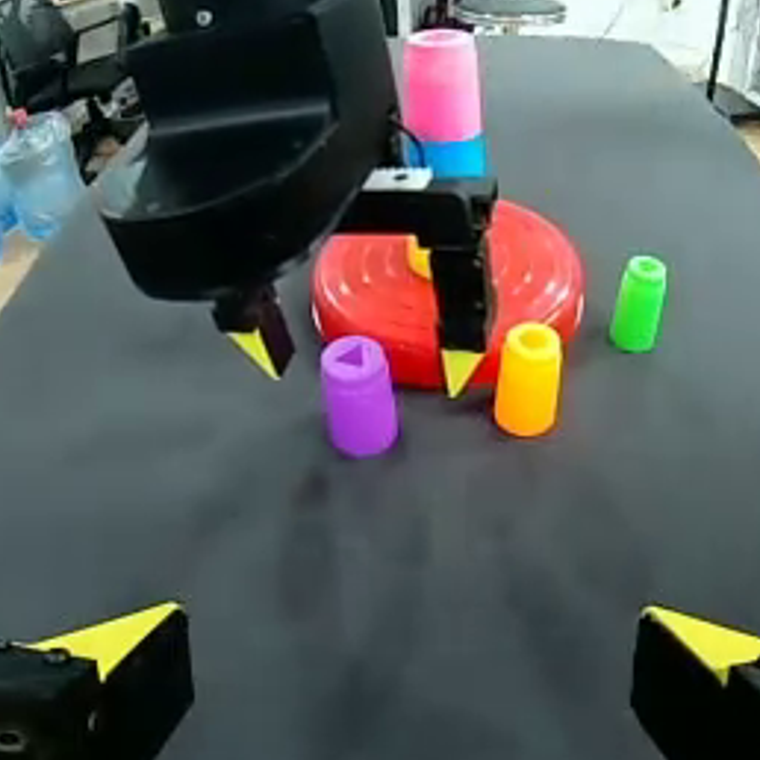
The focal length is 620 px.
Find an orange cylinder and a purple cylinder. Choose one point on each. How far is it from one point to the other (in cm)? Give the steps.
Orange cylinder: pixel (534, 349), depth ≈ 29.6 cm
Purple cylinder: pixel (357, 378), depth ≈ 28.0 cm
Gap across the image ≈ 8.5 cm
Depth gap = 29.6 − 28.0 = 1.6 cm
Distance = √(gap across the image² + depth gap²) = √(8.5² + 1.6²) = 8.6 cm
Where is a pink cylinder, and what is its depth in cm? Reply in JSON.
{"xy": [443, 110], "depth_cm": 29.6}
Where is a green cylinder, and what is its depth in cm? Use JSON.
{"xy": [646, 275], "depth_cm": 31.9}
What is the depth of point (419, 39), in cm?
28.0
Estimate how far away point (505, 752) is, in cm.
20.9
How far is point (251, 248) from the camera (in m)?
0.151
